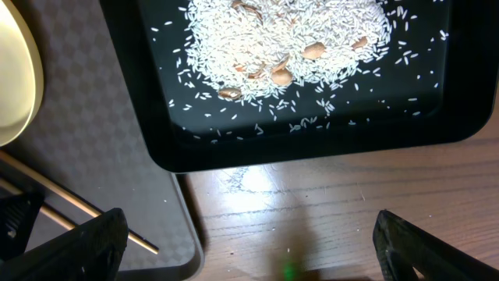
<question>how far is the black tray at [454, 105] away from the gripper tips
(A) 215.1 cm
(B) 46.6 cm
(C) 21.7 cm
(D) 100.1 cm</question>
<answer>C</answer>
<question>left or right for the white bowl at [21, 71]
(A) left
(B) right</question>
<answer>A</answer>
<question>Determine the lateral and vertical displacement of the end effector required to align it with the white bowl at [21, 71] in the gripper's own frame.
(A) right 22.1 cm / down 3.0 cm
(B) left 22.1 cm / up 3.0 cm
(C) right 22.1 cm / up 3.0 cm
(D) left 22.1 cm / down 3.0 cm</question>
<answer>B</answer>
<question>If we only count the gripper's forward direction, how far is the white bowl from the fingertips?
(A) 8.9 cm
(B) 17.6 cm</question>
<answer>B</answer>
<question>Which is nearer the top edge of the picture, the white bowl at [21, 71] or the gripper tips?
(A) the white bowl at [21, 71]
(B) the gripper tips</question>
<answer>A</answer>
